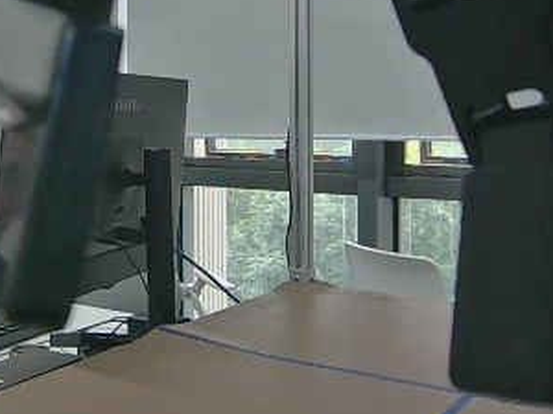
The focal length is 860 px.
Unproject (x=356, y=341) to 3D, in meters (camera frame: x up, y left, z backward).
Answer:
(-0.165, -0.097, -1.101)

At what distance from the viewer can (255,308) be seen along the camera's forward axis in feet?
4.133

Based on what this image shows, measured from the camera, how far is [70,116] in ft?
0.405

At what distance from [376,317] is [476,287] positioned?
1.042 meters

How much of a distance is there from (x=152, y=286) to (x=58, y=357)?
0.184 m

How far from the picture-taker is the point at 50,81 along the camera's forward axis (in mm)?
121

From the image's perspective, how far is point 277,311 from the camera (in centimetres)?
123.9

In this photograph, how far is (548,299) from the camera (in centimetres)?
18.1

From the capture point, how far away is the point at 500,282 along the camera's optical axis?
7.33 inches

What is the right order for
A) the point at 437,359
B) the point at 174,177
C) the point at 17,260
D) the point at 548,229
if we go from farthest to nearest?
the point at 174,177, the point at 437,359, the point at 548,229, the point at 17,260

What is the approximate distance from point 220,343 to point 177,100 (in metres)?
0.502

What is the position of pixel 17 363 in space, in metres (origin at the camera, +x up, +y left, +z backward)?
(-0.201, 0.331, -1.091)

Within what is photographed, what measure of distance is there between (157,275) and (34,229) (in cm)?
113.2

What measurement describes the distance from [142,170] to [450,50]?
113.2cm

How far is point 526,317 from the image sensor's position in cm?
18.3

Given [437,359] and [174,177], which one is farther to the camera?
[174,177]

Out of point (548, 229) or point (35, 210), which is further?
point (548, 229)

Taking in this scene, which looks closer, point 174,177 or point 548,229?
point 548,229

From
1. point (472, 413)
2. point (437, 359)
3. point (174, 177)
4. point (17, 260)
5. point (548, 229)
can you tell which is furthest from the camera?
point (174, 177)

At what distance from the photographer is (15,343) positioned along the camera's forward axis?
1.389 meters

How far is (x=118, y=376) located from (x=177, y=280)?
358 mm

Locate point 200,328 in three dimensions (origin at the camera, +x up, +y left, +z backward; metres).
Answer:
(-0.159, 0.101, -1.138)

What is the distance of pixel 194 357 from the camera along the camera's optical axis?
1007 mm
